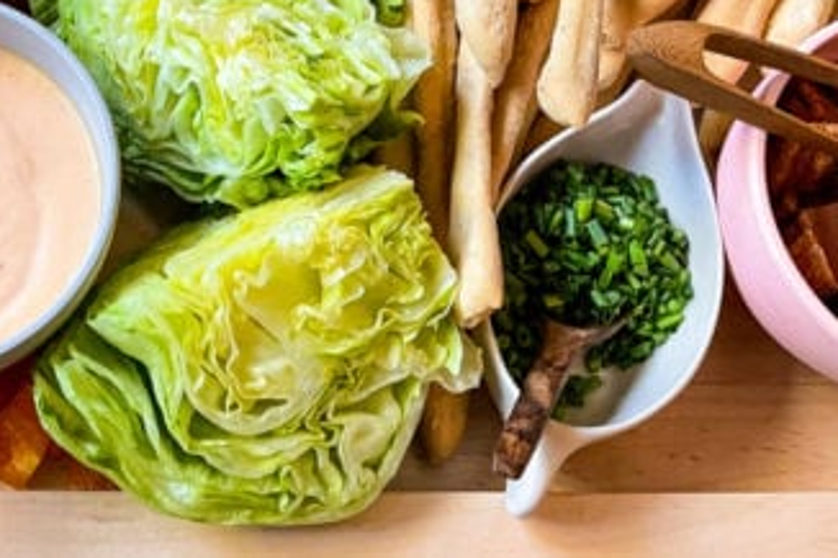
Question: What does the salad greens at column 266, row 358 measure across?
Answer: about 12.0 centimetres

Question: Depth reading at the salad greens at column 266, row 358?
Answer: about 59.3 centimetres

